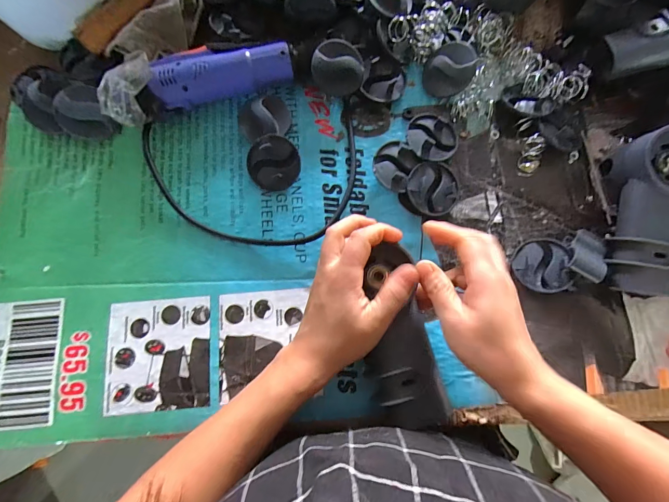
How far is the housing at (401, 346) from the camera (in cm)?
28.6
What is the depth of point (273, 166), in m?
0.333
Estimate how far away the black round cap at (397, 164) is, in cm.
34.1
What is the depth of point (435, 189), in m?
0.329
